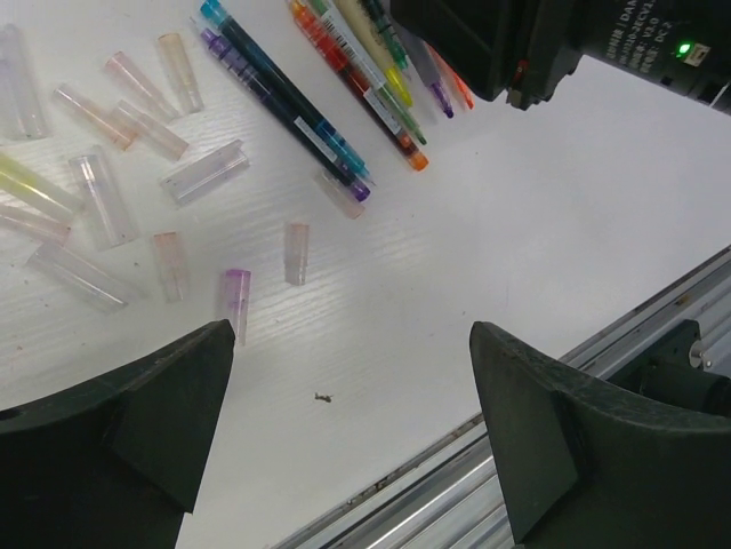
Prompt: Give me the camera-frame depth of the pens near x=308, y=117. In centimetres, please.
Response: 23.5

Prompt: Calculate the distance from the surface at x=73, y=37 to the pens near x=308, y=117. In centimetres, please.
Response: 10.6

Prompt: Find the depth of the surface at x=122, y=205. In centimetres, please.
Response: 20.2

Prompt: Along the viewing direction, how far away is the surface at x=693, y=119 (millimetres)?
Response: 435

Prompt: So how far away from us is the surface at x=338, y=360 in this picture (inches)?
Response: 10.5

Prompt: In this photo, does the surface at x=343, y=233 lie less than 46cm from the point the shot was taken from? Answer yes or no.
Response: yes

